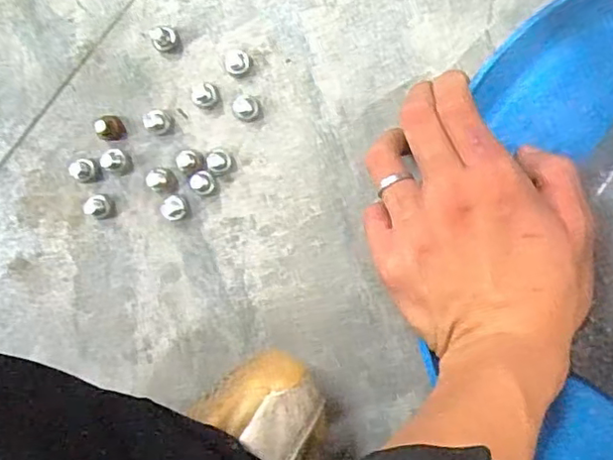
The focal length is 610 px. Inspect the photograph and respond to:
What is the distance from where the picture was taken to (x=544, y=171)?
28.2 centimetres

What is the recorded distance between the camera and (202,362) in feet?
1.153

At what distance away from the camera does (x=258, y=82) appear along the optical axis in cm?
33.9

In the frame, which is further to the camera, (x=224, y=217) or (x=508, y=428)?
(x=224, y=217)

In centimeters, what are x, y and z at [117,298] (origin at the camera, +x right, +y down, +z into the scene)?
(-11.1, 4.1, 35.8)

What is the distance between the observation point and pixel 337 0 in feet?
1.083

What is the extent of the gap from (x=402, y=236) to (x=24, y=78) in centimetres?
24.1

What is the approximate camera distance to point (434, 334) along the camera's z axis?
0.292m

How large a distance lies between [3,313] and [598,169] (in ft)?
1.129

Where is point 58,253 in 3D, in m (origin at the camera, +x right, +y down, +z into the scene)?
(-0.147, 0.014, 0.362)

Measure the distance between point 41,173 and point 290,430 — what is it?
21.4 centimetres

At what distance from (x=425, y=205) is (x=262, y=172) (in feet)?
0.333

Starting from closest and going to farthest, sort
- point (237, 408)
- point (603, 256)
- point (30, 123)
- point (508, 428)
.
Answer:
point (508, 428), point (237, 408), point (603, 256), point (30, 123)

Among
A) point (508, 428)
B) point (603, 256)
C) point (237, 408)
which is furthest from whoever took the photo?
point (603, 256)

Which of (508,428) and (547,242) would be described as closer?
(508,428)

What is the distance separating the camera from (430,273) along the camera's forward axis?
28.0 centimetres

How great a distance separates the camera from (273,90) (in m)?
0.337

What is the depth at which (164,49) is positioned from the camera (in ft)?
1.118

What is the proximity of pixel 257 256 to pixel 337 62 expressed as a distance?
4.56 inches

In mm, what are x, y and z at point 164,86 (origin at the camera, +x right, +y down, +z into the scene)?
(-81, -81, 346)

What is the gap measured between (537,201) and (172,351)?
0.216 m

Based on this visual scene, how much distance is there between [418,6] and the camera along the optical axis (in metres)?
0.324

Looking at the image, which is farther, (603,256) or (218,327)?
(218,327)
